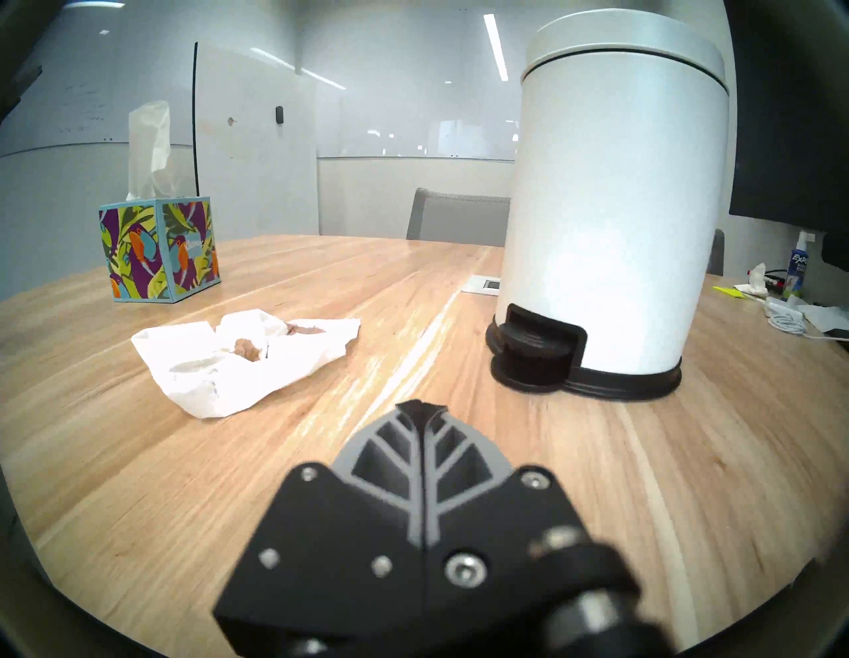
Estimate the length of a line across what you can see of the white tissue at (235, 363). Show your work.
Real size ≈ 13.0 cm
Endpoints: (153, 378), (346, 343)
Size in pixels = sqrt((346 - 153)^2 + (378 - 343)^2) = 196 px
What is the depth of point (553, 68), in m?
0.196
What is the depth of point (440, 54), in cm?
234.2
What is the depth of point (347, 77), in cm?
260.1
